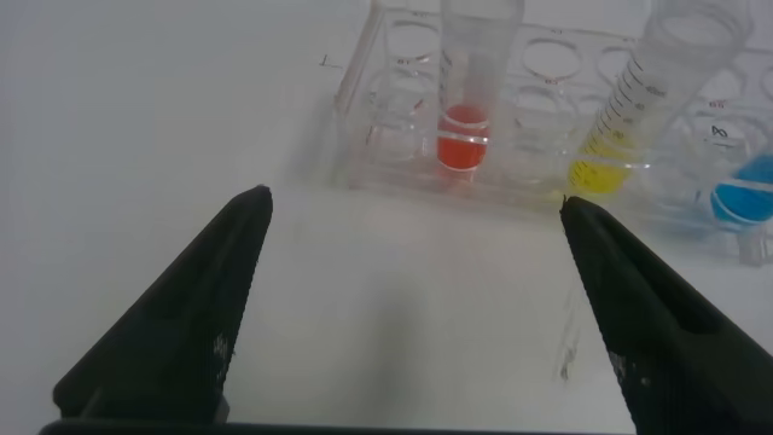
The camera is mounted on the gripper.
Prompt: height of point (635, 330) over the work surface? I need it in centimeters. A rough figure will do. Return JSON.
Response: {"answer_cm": 13}

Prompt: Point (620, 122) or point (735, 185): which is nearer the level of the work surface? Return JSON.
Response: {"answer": "point (735, 185)"}

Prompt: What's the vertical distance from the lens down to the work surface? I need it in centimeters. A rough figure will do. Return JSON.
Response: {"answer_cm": 22}

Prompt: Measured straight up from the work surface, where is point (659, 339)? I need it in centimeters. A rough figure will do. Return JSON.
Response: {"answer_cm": 14}

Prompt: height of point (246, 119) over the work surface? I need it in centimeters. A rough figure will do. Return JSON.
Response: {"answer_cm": 0}

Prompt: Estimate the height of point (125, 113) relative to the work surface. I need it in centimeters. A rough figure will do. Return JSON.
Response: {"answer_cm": 0}

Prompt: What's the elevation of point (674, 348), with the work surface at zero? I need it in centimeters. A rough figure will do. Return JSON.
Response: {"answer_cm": 14}

